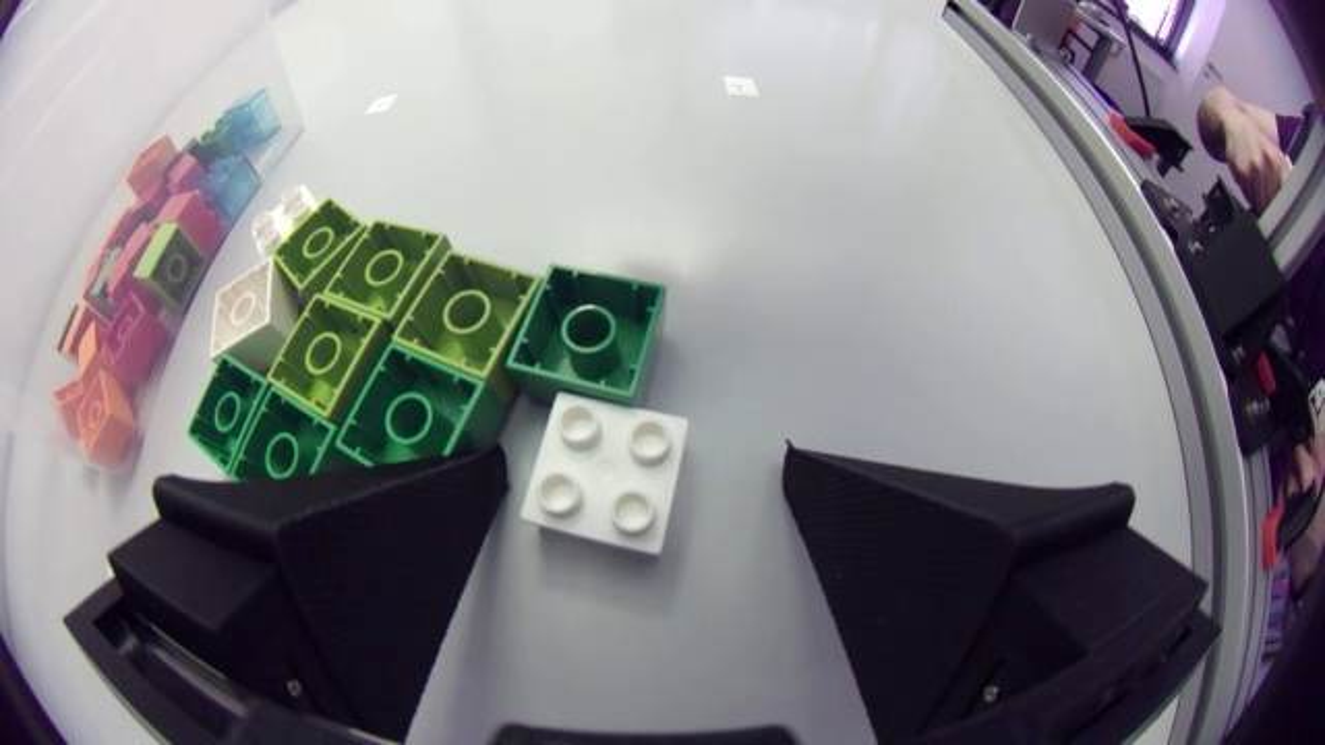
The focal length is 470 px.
(1) Find the true width of the white brick.
Solution: 31mm
